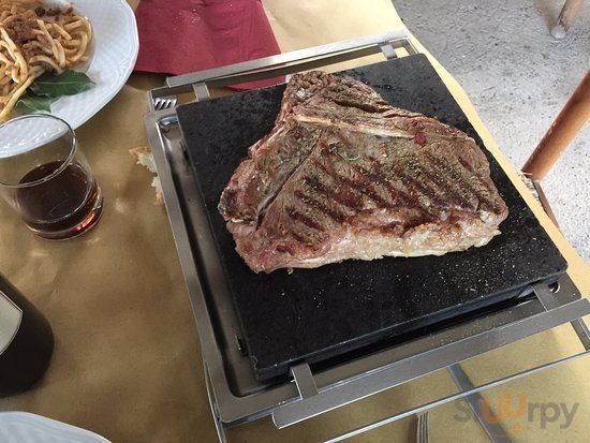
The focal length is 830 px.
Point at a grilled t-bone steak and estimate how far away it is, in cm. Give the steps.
Location: (356, 182)
Edges: (230, 182), (491, 182)
Size in pixels = 491 - 230 = 261 px
True size ≈ 22.1 cm
Distance from the camera = focal length * true size / size in pixels = 830 * 22.1 / 261 = 70.3 cm
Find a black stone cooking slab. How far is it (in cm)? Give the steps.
Location: (357, 286)
Edges: (203, 196), (550, 280)
Size in pixels = sqrt((550 - 203)^2 + (280 - 196)^2) = 357 px
True size ≈ 29.8 cm
Distance from the camera = focal length * true size / size in pixels = 830 * 29.8 / 357 = 69.3 cm
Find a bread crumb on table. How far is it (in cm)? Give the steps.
Location: (150, 165)
Edges: (139, 146), (163, 203)
Size in pixels = sqrt((163 - 139)^2 + (203 - 146)^2) = 62 px
True size ≈ 6.1 cm
Distance from the camera = focal length * true size / size in pixels = 830 * 6.1 / 62 = 81.7 cm
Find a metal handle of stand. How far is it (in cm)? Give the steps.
Location: (283, 63)
Edges: (148, 93), (408, 38)
Size in pixels = sqrt((408 - 148)^2 + (93 - 38)^2) = 266 px
True size ≈ 26.9 cm
Distance from the camera = focal length * true size / size in pixels = 830 * 26.9 / 266 = 83.9 cm
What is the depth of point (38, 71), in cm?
83.3
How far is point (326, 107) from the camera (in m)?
0.738
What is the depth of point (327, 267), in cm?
69.9
